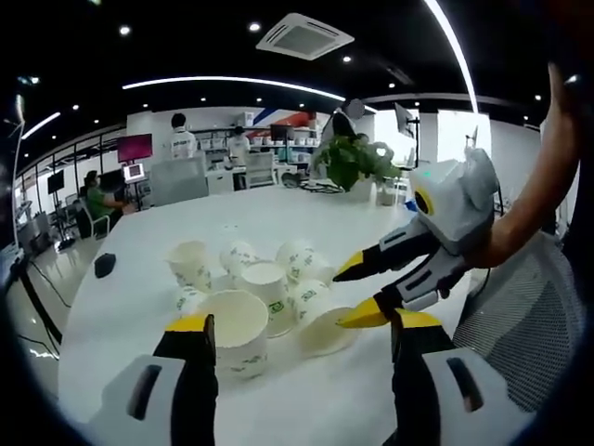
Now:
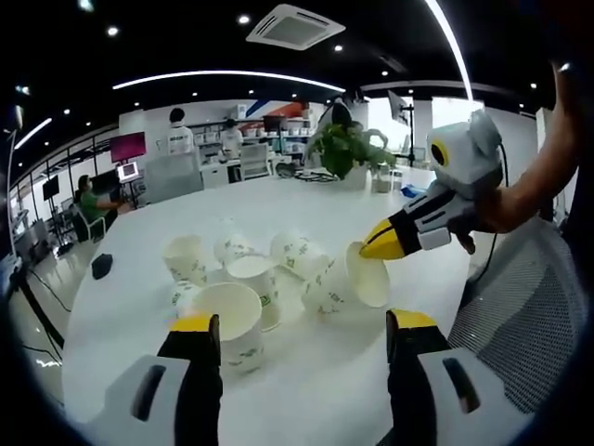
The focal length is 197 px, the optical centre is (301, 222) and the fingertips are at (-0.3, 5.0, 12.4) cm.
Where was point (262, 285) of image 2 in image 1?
[268, 294]
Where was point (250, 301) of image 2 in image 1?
[256, 309]
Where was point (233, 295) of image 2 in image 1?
[238, 302]
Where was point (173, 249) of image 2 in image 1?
[177, 253]
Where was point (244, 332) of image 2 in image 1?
[250, 339]
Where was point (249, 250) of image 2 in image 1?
[254, 259]
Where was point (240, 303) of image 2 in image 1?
[246, 311]
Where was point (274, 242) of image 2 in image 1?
[280, 251]
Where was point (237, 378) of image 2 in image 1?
[238, 383]
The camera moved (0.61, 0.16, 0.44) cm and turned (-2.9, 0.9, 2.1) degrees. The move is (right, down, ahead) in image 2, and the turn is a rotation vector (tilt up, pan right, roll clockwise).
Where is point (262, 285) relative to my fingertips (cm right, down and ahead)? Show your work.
Same point in image 1: (268, 294)
Lens distortion: small
With the camera's turn undone = (268, 294) rotated by (2.9, -0.9, -2.1) degrees = (268, 284)
Disparity in x = 268 - 262 = 6 px, too small to triangulate
Depth by eye ≈ 20.1 cm
Right of the camera ≈ -4.3 cm
Down from the camera ≈ 6.8 cm
Offset = (right, down, depth) - fingertips = (-4.3, 6.8, 20.1) - (-0.3, 5.0, 12.4) = (-4.0, 1.8, 7.7) cm
Is that point where the fingertips would close? no
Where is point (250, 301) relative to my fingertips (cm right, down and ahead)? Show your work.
Same point in image 1: (256, 309)
Lens distortion: small
With the camera's turn undone = (256, 309) rotated by (2.9, -0.9, -2.1) degrees = (257, 299)
Disparity in x = 257 - 250 = 7 px, too small to triangulate
Depth by eye ≈ 16.7 cm
Right of the camera ≈ -4.8 cm
Down from the camera ≈ 7.3 cm
Offset = (right, down, depth) - fingertips = (-4.8, 7.3, 16.7) - (-0.3, 5.0, 12.4) = (-4.5, 2.3, 4.3) cm
Is that point where the fingertips would close? no
